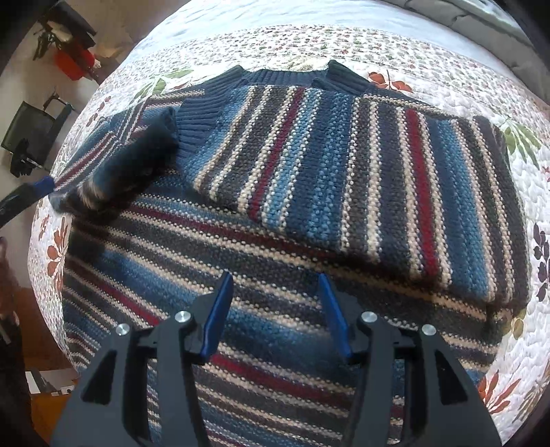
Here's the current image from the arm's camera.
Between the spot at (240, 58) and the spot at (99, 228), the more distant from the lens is the spot at (240, 58).
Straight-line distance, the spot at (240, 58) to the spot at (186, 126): 7 in.
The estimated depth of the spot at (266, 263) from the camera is 6 in.
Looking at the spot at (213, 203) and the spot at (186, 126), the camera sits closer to the spot at (213, 203).
